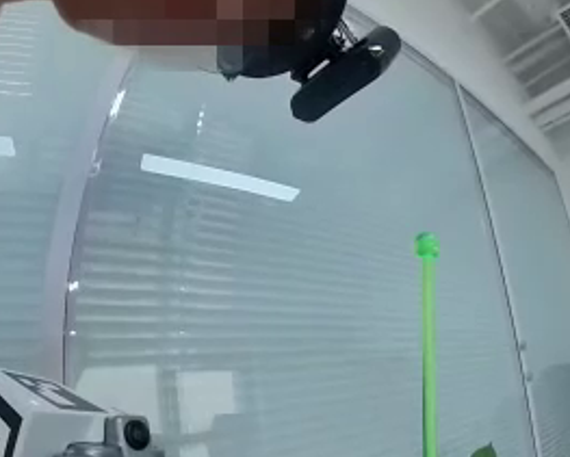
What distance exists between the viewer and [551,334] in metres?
0.86

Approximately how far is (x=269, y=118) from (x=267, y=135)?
0.05m

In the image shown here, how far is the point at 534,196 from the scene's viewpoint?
1.29 metres

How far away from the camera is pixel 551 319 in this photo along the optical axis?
2.946 feet

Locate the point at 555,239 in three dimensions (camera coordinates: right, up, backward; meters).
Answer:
(1.264, 0.034, -1.245)

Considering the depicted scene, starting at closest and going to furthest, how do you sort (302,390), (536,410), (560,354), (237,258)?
(302,390) → (237,258) → (536,410) → (560,354)

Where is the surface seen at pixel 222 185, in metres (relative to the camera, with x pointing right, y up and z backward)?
(-0.104, 0.072, -0.606)

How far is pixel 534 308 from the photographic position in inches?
34.20

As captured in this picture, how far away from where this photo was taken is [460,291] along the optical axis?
2.423 ft

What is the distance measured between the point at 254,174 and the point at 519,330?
0.83 metres

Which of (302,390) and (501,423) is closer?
(302,390)

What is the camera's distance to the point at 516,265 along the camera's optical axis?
3.034 feet

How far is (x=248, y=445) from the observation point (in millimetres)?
415

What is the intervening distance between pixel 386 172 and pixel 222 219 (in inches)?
17.17

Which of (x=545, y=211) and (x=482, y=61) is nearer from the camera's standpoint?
(x=545, y=211)

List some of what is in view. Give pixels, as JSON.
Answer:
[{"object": "stick", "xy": [430, 419]}]

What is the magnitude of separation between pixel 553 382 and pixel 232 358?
102.4 cm

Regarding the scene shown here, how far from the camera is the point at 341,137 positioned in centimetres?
79.8
